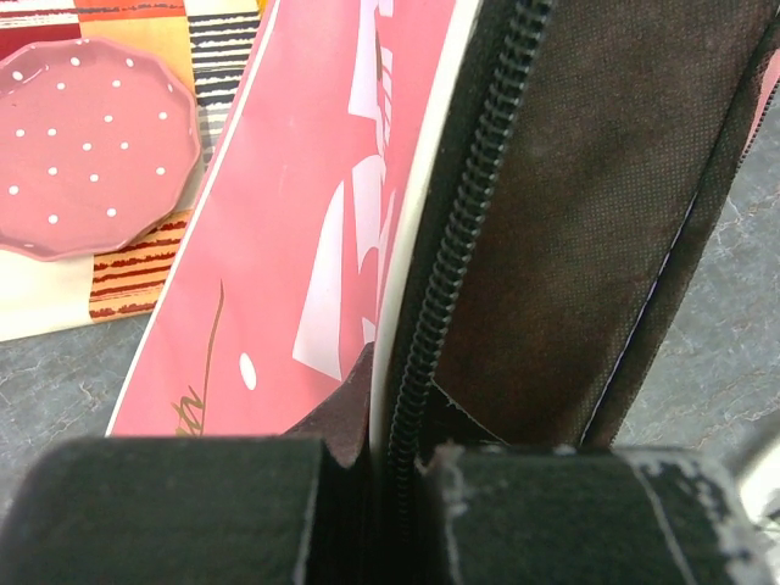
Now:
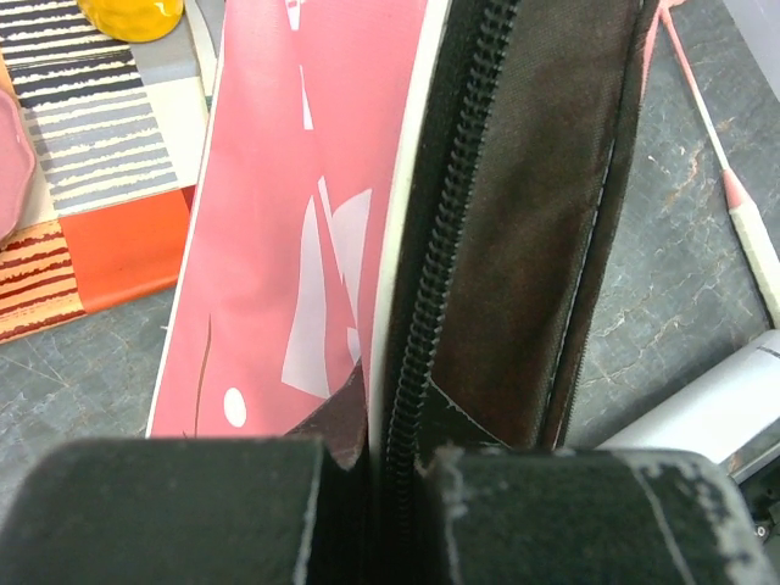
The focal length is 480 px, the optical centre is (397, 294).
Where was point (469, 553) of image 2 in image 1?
on the gripper
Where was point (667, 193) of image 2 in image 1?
out of view
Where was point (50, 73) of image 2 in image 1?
[226, 77]
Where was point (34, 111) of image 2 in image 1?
[207, 109]
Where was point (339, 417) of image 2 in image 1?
on the gripper
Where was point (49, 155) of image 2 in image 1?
[211, 149]
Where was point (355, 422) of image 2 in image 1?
on the gripper
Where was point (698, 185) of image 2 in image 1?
out of view
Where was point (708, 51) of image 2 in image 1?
out of view
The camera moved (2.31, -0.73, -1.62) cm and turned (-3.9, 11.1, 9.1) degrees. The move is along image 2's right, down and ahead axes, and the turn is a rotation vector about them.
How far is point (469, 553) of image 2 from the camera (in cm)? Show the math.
Same point in image 1: it moves with the camera, so can't triangulate
Depth by eye ~ 3.0 cm
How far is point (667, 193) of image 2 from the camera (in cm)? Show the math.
Same point in image 1: out of view, so can't triangulate
Depth by eye ~ 52.1 cm
